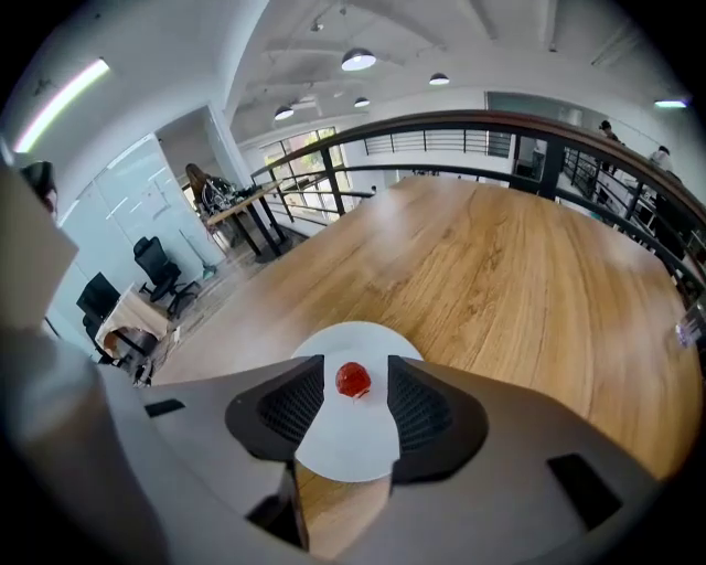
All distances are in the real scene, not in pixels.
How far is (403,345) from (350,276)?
5.23 inches

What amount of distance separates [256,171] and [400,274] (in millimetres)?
2905

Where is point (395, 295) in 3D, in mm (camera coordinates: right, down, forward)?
(55, 21, 206)

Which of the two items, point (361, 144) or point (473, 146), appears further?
point (361, 144)

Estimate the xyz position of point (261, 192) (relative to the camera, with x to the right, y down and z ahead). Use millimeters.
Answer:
(-827, -795, 1333)

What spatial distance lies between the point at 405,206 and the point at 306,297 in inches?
12.20

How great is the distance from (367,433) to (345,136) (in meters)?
1.135

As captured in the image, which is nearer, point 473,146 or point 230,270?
point 230,270

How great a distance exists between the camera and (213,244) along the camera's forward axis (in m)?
2.190

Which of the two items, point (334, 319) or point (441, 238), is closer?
point (334, 319)

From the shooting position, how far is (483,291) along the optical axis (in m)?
0.173

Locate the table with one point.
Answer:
(519,276)

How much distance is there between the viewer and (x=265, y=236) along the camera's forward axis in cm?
174.6

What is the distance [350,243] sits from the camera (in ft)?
1.034

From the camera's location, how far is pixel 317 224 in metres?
2.009

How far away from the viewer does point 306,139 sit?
15.022 feet

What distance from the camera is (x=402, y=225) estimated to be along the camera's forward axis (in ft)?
1.037

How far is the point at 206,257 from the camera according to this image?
7.175ft
